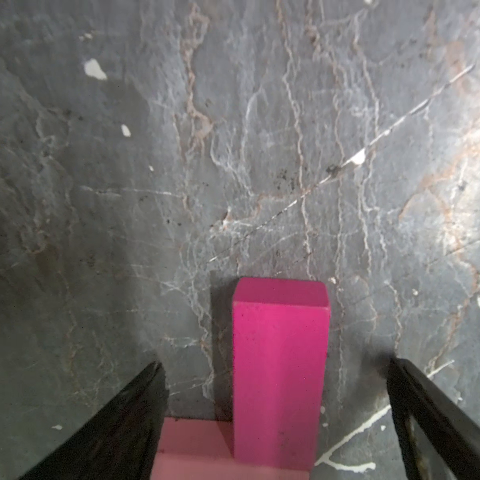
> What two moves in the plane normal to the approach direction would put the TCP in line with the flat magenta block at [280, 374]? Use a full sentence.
Centering the claw on the flat magenta block at [280, 374] means moving it 0.0 centimeters right and 1.4 centimeters up.
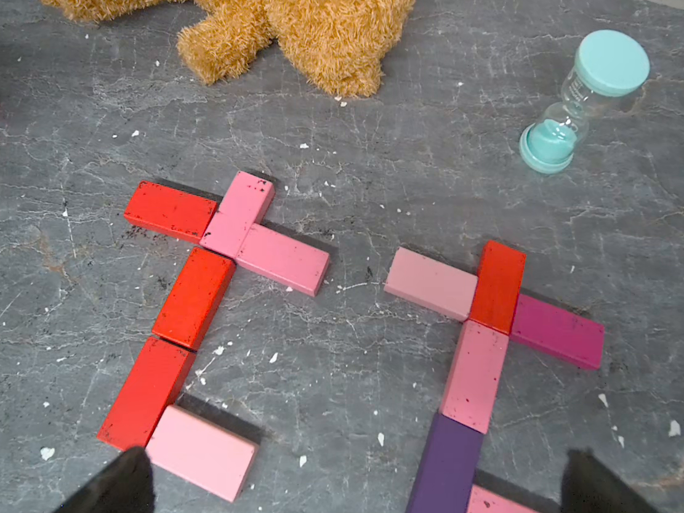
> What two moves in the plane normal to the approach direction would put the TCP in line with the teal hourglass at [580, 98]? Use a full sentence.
Centering the claw on the teal hourglass at [580, 98] means moving it 14.2 centimeters right and 4.0 centimeters up.
